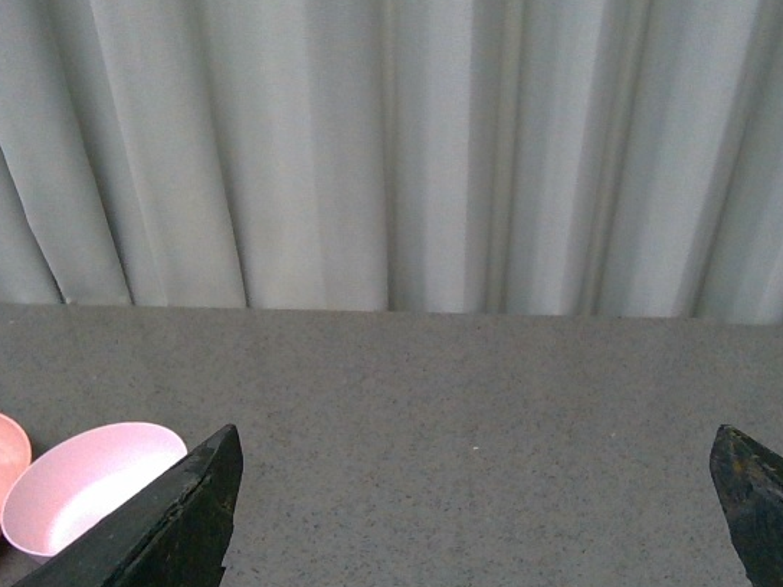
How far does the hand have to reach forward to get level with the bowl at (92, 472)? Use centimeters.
24.7
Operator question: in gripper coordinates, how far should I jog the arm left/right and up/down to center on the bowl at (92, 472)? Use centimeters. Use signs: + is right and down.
(-26.6, 26.6)
